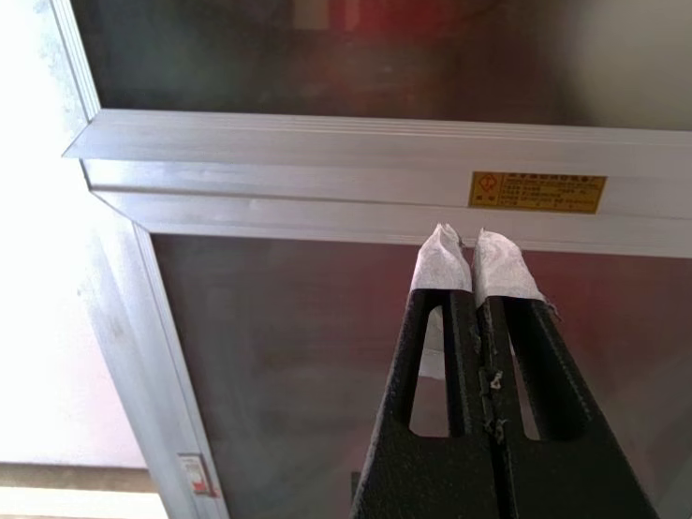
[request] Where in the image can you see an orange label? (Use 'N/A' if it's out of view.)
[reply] <537, 193>
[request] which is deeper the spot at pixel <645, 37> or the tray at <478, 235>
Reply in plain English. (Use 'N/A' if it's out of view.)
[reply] N/A
